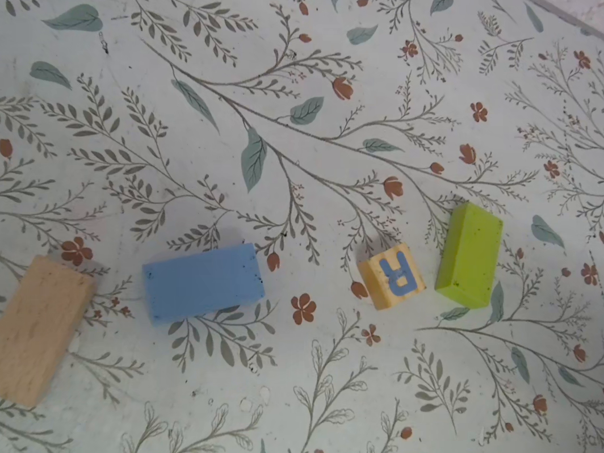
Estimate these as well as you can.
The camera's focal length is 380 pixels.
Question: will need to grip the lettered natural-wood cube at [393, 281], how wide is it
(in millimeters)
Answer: 34

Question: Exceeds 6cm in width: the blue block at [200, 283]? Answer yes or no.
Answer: No

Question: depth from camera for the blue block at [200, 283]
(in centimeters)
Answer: 19.9

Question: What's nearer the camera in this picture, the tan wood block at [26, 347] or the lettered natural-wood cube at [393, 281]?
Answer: tan wood block

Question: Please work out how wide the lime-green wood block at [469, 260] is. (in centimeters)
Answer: 3.5

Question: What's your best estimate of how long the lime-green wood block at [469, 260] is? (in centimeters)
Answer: 6.3

